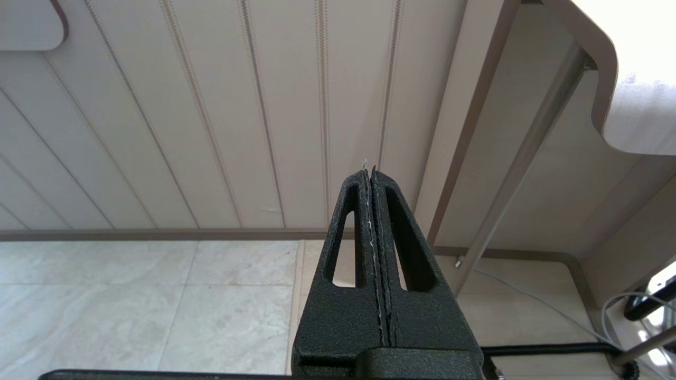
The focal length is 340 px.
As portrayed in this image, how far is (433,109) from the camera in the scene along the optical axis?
63.9 cm

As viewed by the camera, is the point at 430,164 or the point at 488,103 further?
the point at 430,164

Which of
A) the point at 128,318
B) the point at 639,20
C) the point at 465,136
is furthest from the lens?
the point at 128,318

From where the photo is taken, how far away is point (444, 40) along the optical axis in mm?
547

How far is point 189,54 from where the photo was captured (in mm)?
561

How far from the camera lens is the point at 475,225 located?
822 mm

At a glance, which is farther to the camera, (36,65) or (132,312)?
(132,312)

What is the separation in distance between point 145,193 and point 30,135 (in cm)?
23.2

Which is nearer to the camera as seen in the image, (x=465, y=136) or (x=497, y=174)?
(x=465, y=136)

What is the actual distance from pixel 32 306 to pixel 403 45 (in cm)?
99.7

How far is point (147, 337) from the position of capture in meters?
0.733

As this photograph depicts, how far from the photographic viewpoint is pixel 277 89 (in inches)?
23.99

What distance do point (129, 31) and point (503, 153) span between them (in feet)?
2.238

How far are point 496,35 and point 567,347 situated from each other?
0.688 meters

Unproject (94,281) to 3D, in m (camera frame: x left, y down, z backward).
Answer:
(0.591, 0.210, -0.828)

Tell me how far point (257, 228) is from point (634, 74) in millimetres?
801

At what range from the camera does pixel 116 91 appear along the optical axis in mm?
607

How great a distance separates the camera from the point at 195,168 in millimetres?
737

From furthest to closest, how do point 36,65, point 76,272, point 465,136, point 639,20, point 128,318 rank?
point 76,272, point 128,318, point 36,65, point 465,136, point 639,20

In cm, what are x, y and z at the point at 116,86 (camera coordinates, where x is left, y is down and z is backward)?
(38.9, -19.3, -60.0)

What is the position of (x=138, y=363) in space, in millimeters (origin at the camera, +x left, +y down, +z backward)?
(409, 346, -698)

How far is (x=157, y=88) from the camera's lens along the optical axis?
60.3 cm

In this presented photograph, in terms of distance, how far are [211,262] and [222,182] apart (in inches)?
8.64
